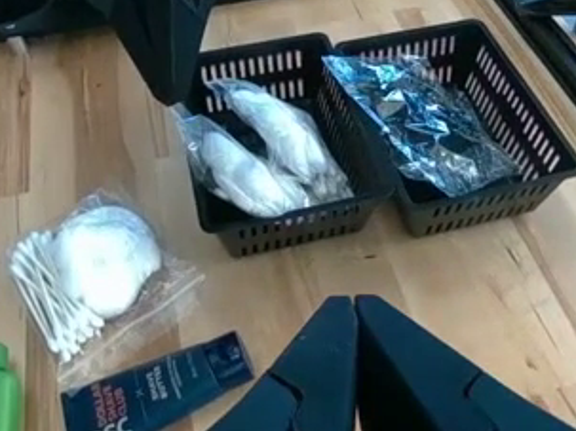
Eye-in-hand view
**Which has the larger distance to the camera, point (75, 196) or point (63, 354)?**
point (75, 196)

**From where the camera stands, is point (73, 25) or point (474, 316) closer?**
point (474, 316)

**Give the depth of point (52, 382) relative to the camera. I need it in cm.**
34.6

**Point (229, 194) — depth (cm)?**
35.3

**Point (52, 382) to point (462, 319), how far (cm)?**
23.6

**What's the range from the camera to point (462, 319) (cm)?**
36.0

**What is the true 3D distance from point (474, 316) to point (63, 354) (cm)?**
23.7

